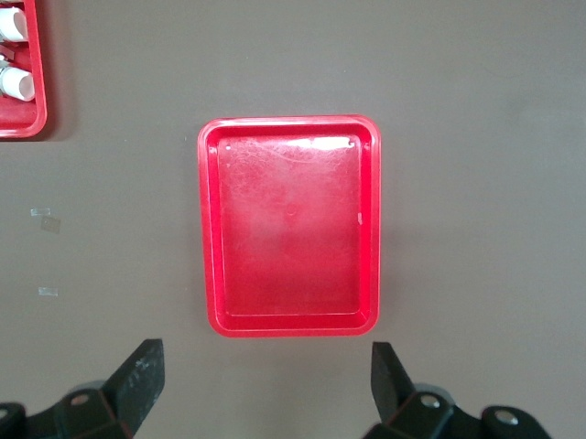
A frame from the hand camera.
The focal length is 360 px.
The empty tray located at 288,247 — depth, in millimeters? About 563 mm.
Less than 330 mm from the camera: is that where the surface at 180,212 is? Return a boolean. False
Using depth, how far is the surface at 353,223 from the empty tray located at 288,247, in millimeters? About 109 mm.
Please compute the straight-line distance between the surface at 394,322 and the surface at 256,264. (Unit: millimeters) About 243 mm.
